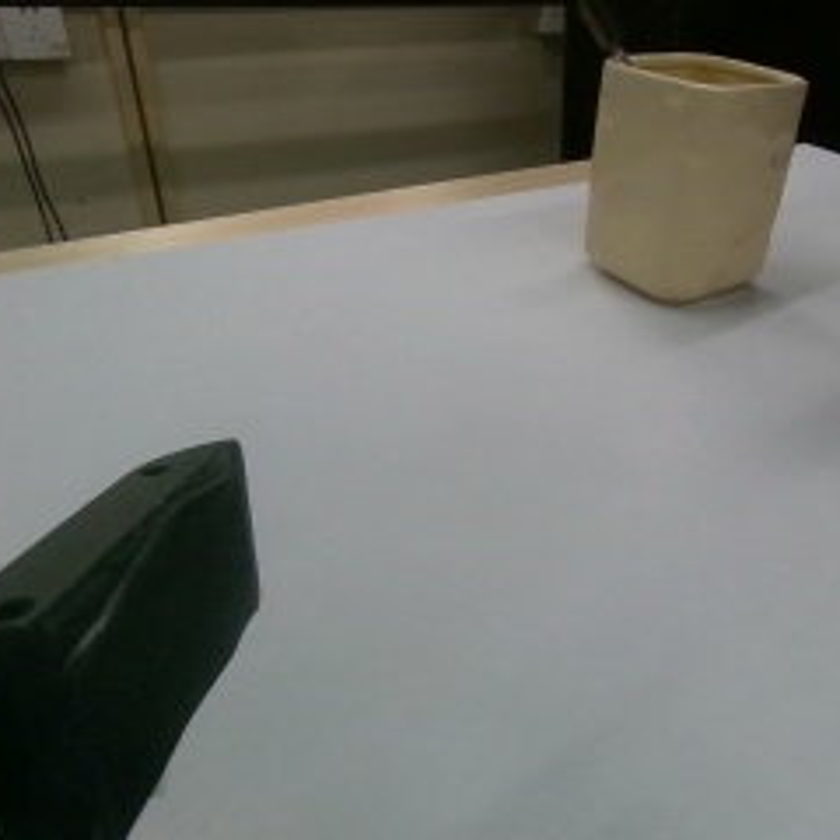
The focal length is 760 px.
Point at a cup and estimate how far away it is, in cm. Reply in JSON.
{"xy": [698, 113], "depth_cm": 34.0}
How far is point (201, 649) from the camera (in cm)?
7.5
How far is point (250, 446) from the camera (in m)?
0.277
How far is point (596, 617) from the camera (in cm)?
22.2
